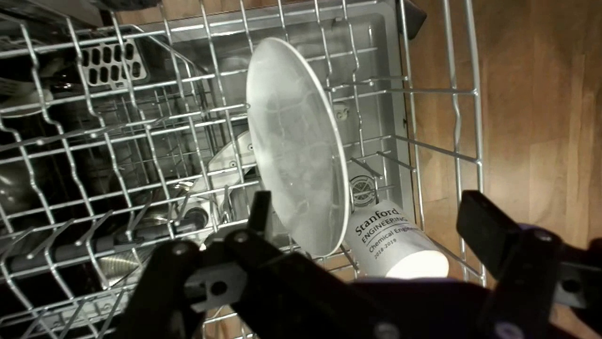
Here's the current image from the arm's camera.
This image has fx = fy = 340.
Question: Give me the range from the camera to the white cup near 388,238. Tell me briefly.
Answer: Close to 366 mm.

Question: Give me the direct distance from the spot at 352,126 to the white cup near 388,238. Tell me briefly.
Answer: roughly 474 mm

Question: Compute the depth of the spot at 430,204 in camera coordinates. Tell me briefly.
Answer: Maybe 1141 mm.

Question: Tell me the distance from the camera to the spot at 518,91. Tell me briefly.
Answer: It's roughly 1095 mm from the lens.

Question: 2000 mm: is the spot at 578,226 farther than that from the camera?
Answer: no

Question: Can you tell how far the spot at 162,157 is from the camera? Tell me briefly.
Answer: Depth: 772 mm.

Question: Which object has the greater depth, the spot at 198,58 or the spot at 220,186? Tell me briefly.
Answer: The farther one is the spot at 198,58.

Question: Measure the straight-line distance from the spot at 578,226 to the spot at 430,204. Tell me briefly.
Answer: It's about 606 mm.

